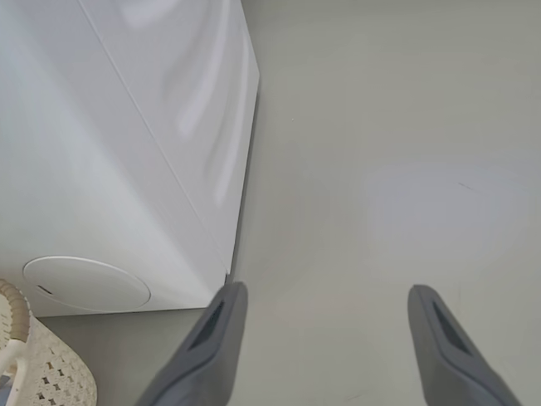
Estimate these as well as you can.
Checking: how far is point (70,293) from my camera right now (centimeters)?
Its depth is about 39.9 centimeters.
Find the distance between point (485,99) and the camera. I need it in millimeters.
Roughly 542 millimeters from the viewpoint.
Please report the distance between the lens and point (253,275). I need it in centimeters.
Roughly 44.1 centimeters.
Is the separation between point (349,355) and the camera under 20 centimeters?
No
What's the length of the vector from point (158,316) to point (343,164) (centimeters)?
28.0 centimeters
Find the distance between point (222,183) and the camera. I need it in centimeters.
I'd say 44.7 centimeters.
